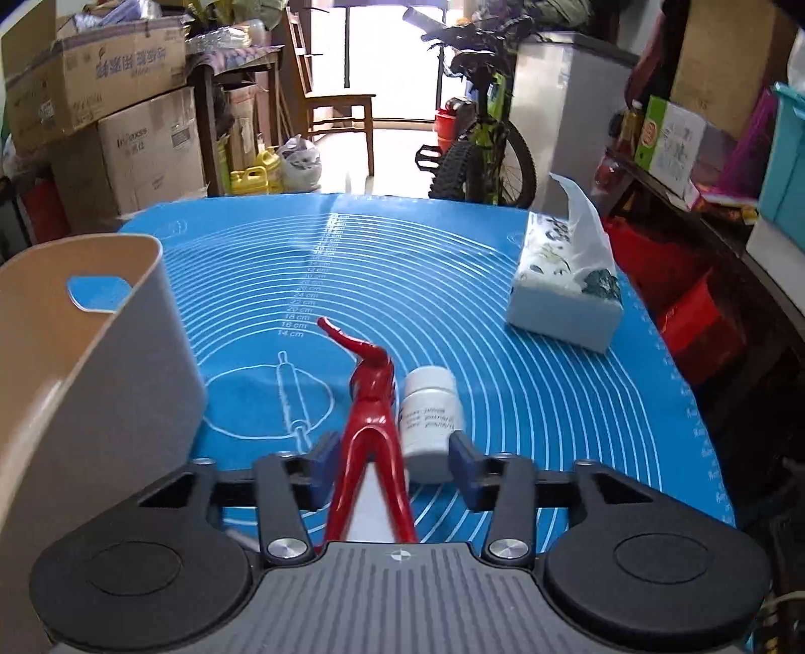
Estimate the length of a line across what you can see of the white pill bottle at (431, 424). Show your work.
True span: about 7.2 cm
Endpoints: (431, 365), (431, 484)
Apparent span = 484 - 365 = 119 px
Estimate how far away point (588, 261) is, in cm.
26.5
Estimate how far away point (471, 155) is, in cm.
60.7
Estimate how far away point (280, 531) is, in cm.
6.3
